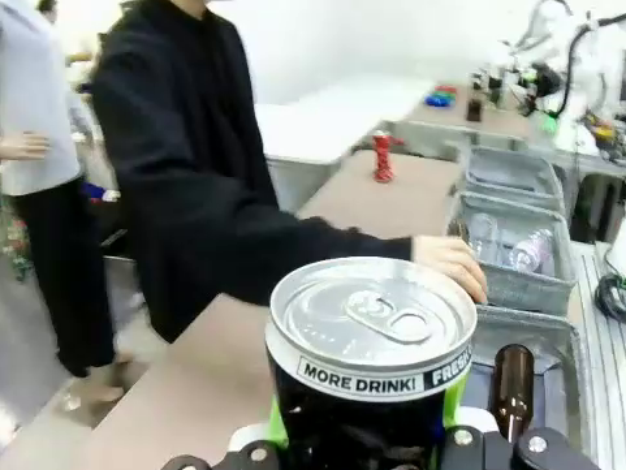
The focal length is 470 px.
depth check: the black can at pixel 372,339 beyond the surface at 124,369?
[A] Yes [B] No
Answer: [B] No
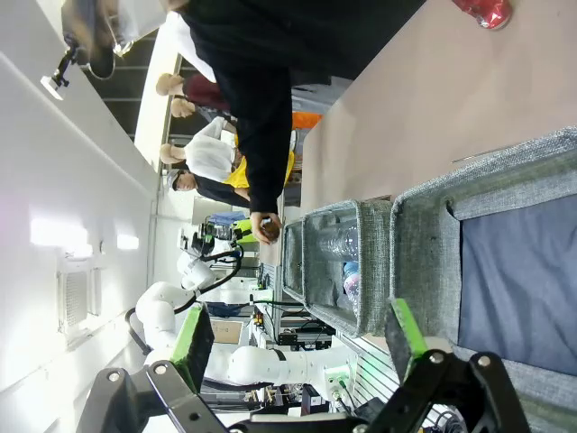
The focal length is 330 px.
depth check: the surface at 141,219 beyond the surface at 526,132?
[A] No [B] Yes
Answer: [B] Yes
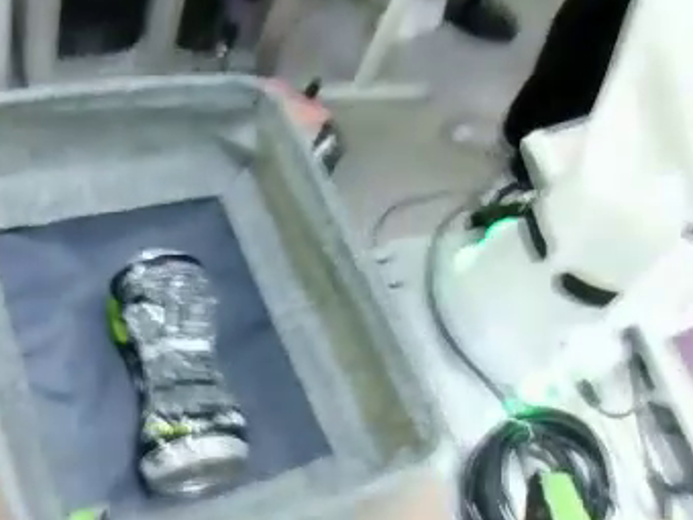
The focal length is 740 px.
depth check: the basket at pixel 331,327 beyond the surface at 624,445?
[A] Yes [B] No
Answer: [B] No
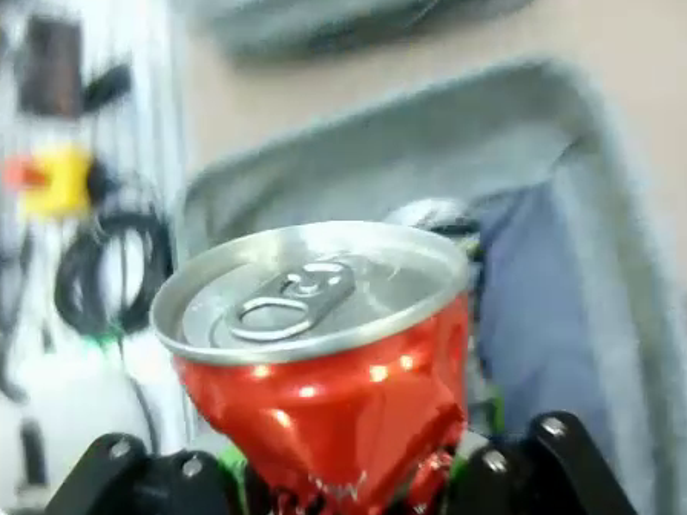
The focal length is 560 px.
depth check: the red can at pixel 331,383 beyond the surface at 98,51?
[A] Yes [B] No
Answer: [B] No
